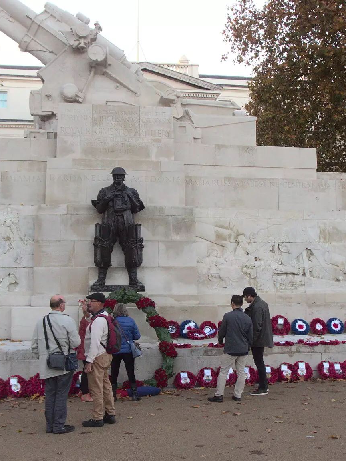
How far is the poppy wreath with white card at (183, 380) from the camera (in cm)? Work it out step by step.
Edge pixels: (173, 380), (195, 380)
Physical size ~ 37.6 cm
Size in pixels = 195 - 173 = 22 px
Focal length ~ 610 px
Distance = focal length * physical size / size in pixels = 610 * 37.6 / 22 = 1042.5 cm
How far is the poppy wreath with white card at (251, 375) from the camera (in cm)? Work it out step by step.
Edge pixels: (250, 365), (251, 385)
Physical size ~ 35.2 cm
Size in pixels = sqrt((251 - 250)**2 + (385 - 365)**2) = 20 px
Distance = focal length * physical size / size in pixels = 610 * 35.2 / 20 = 1073.6 cm
